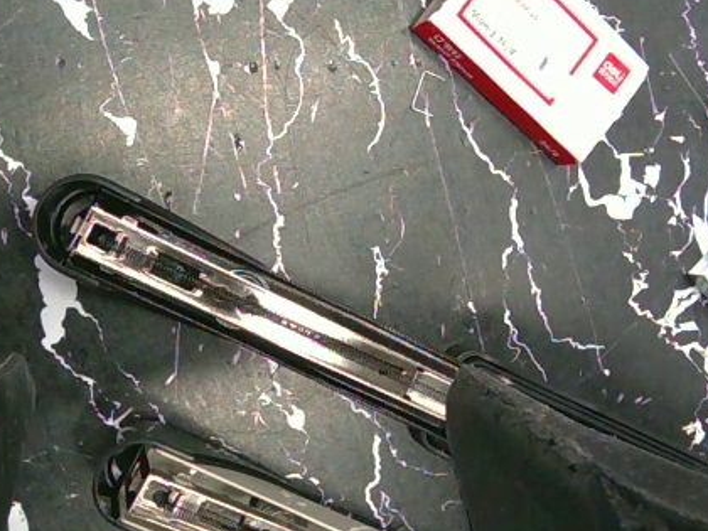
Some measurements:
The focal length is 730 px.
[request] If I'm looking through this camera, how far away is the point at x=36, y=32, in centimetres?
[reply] around 19 centimetres
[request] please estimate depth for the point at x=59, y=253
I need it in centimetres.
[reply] around 20 centimetres
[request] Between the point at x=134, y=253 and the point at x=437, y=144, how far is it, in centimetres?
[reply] around 10 centimetres
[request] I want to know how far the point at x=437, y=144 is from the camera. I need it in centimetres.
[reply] around 24 centimetres
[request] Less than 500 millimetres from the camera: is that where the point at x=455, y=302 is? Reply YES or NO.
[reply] YES
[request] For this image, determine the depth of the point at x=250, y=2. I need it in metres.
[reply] around 0.21 metres
